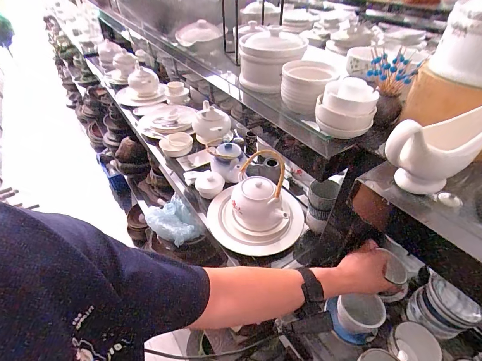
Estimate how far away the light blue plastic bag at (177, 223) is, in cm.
84.5
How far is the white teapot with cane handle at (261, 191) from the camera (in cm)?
67.2
